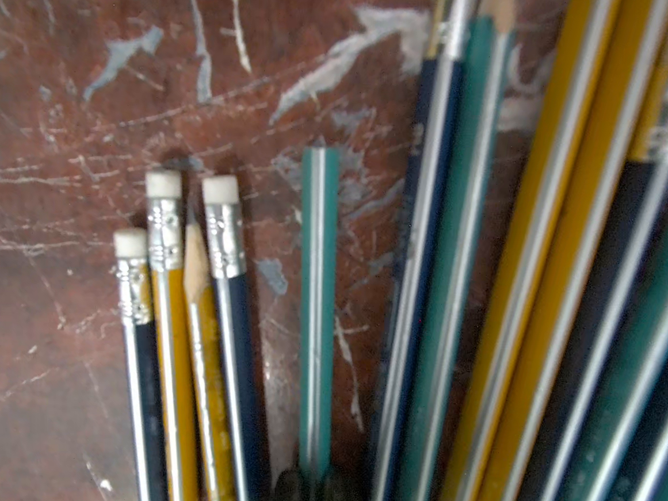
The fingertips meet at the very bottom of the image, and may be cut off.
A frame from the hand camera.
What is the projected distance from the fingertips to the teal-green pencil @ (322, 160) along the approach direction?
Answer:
1.4 centimetres.
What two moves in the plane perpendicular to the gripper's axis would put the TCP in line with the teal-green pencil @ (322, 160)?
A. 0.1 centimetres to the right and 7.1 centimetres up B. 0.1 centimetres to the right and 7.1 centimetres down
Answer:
A.
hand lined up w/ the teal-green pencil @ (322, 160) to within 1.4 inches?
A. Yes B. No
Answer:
B.
